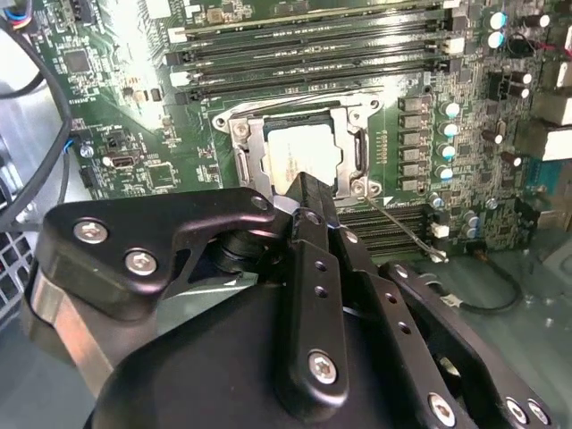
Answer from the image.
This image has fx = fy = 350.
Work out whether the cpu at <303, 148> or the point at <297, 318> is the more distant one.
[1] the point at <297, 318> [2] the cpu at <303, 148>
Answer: 2
